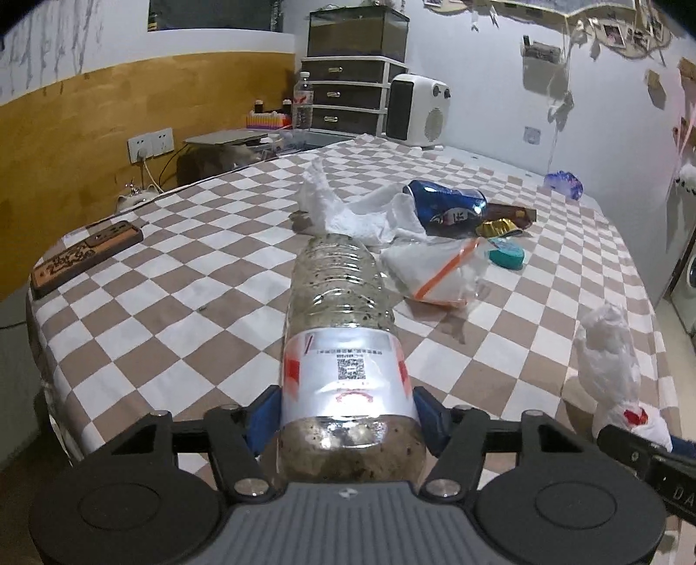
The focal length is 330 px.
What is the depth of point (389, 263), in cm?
30.7
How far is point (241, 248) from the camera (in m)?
0.331
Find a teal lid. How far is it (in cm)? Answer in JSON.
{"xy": [508, 256], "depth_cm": 33.4}
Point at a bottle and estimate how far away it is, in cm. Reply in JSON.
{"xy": [349, 418], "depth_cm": 11.2}
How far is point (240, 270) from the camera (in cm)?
29.8
